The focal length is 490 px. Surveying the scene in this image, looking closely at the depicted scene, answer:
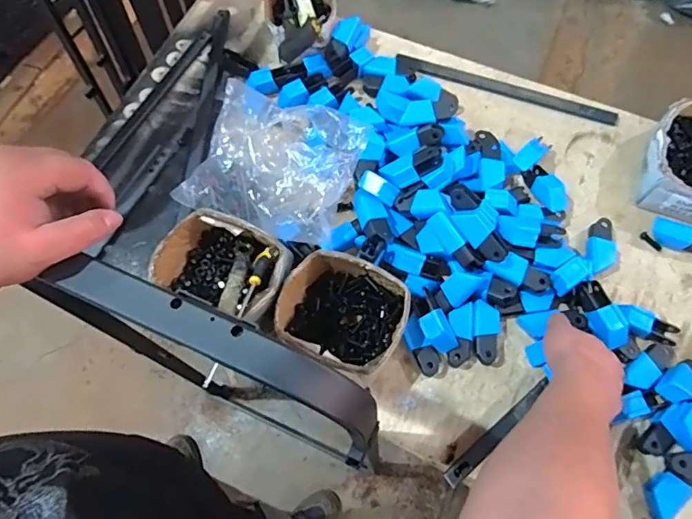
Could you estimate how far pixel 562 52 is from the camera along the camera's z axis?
192.6 cm

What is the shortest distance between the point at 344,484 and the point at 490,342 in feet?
2.903

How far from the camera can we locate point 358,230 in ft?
2.318

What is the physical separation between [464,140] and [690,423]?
47.8 centimetres

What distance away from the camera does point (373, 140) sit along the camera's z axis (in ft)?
2.341

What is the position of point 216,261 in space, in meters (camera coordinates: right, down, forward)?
(-0.185, 0.003, 0.715)

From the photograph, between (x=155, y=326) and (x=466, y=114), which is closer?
(x=155, y=326)

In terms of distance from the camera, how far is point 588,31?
2.022 meters

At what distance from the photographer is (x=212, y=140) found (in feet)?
2.475

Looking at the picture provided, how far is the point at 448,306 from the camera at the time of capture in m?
0.652

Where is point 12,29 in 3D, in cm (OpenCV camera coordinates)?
(-113.5, -78.6, 173.8)

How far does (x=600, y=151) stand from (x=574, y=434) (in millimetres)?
554

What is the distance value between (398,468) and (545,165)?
963 millimetres

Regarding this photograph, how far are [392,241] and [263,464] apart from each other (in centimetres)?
94.9

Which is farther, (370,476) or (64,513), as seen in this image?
(370,476)

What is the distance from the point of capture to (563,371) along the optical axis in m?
0.479

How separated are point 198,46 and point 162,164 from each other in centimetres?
24.0

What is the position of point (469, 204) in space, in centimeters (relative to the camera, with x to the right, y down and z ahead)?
(16.8, -7.5, 64.9)

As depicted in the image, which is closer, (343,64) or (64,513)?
(64,513)

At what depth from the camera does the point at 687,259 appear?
0.693m

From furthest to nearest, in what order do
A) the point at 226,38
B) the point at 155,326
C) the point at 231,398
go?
1. the point at 231,398
2. the point at 226,38
3. the point at 155,326

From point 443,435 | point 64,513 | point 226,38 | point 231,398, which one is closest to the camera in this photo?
point 64,513

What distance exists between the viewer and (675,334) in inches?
25.60
